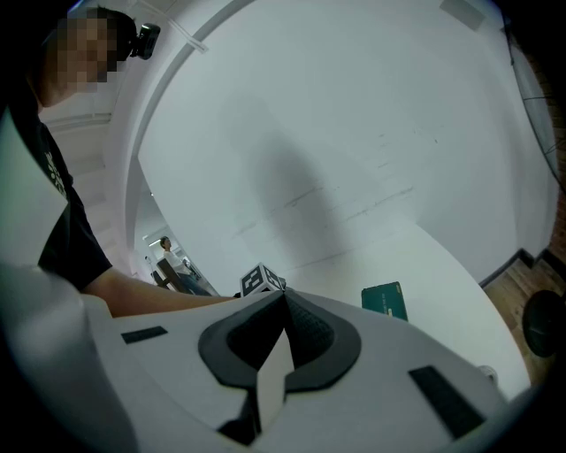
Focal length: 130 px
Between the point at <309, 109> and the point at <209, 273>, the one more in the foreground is the point at <309, 109>.
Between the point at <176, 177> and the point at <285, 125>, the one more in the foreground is the point at <285, 125>.
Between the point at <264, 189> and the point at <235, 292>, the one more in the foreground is the point at <264, 189>.
